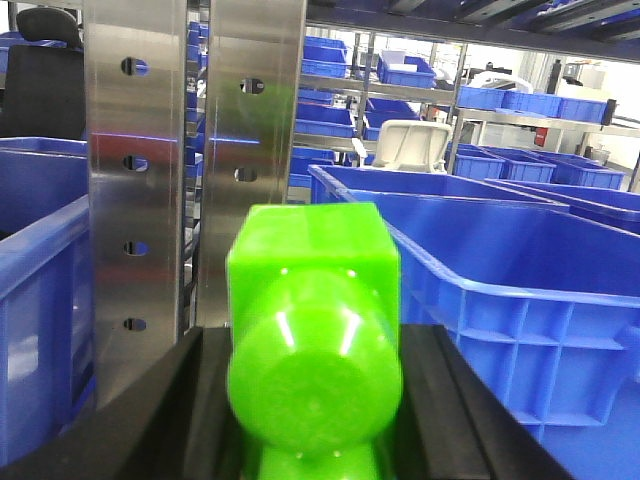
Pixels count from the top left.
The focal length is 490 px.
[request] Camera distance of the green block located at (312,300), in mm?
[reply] 85
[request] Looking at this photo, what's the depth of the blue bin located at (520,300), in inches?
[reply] 10.8
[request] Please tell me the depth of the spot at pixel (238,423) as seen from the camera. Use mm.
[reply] 92
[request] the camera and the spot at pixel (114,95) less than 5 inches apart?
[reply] No.
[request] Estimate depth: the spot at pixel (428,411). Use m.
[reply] 0.083
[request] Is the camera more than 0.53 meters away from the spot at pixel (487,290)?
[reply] No.
